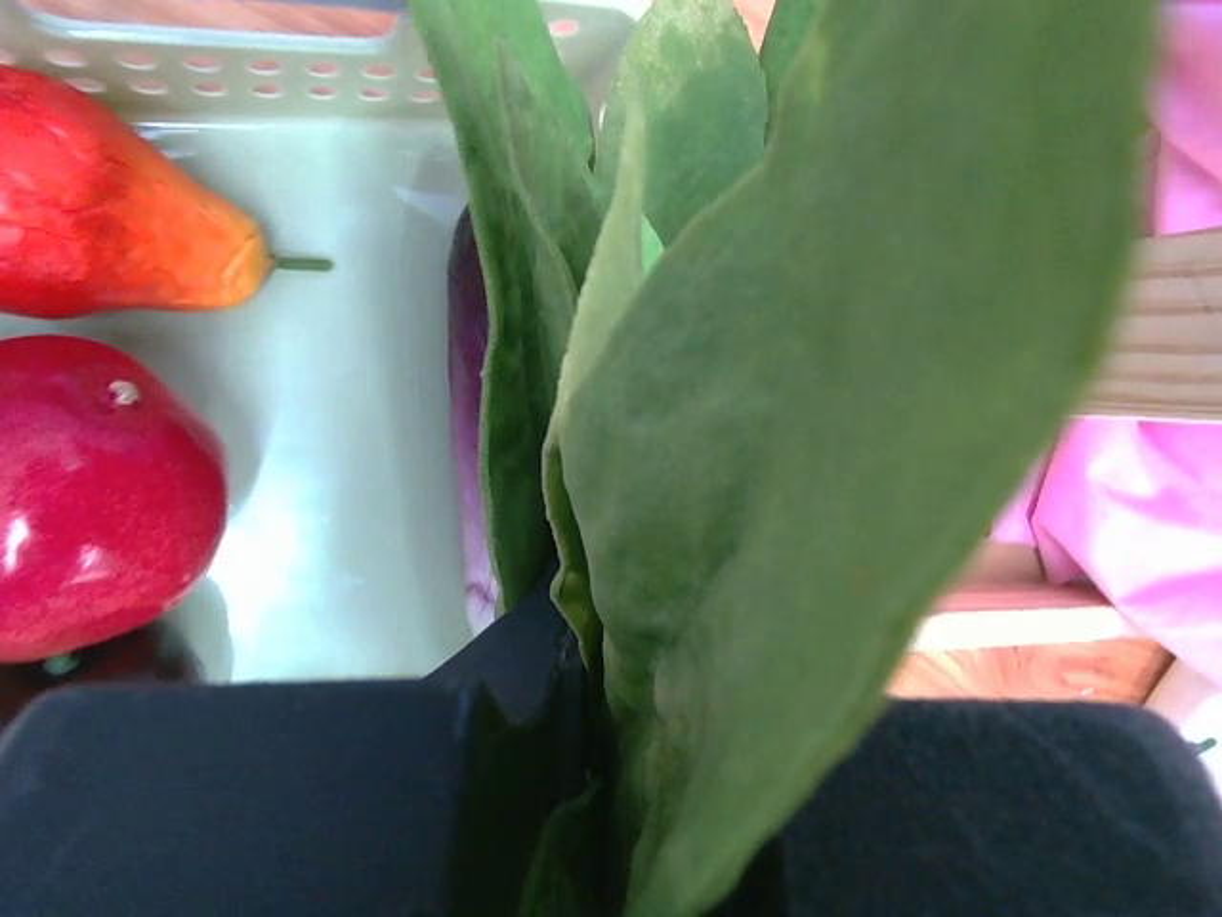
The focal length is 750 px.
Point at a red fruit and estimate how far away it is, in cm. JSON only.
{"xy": [111, 472], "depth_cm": 16.5}
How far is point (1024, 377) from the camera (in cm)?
4.1
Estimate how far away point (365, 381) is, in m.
0.249
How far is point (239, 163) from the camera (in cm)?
22.8
